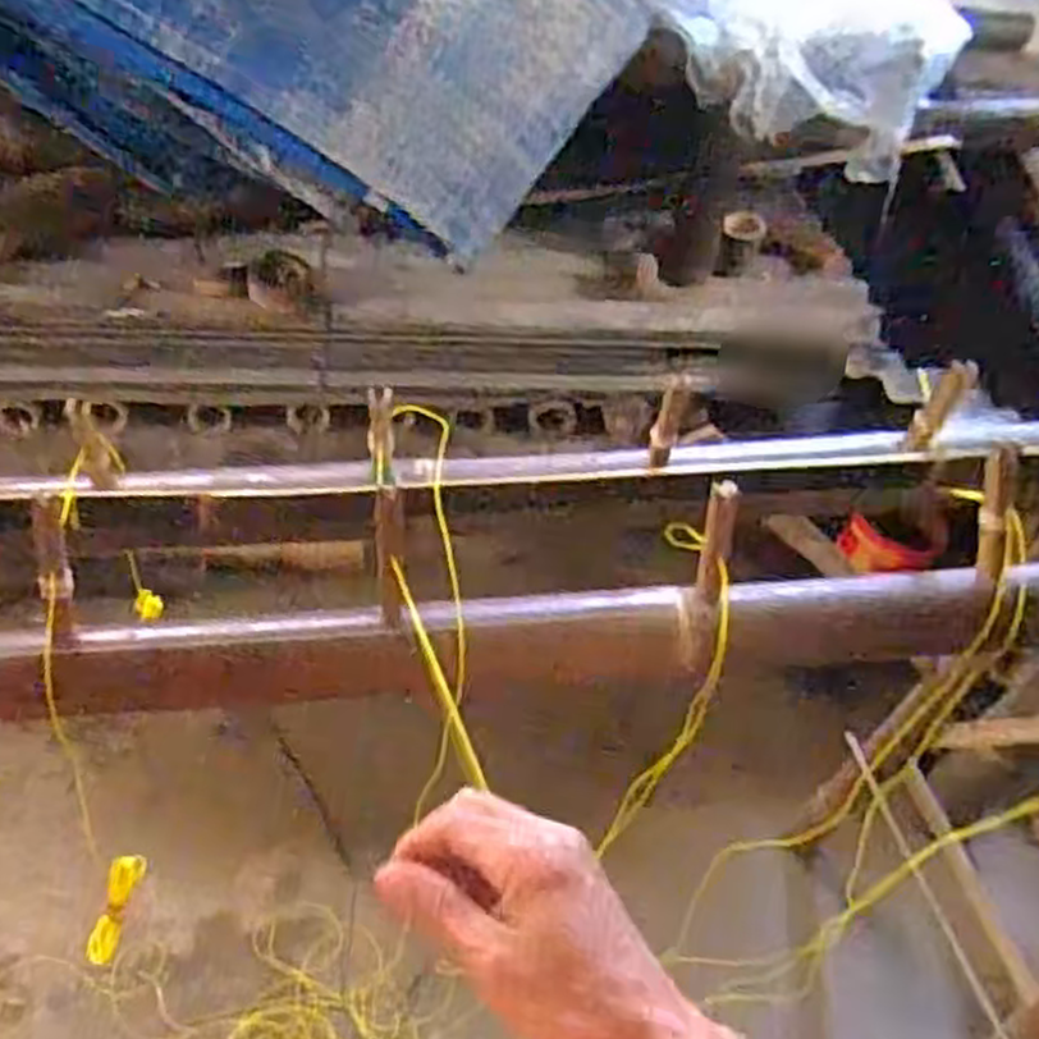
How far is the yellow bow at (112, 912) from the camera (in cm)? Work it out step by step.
Opposite edges: (133, 853), (93, 966)
Physical size ~ 8.5 cm
Size in the image = sqrt((133 - 93)**2 + (966 - 853)**2) = 120 px
Focal length ~ 1000 px
Distance from the camera = focal length * physical size / size in the image = 1000 * 8.5 / 120 = 70.8 cm
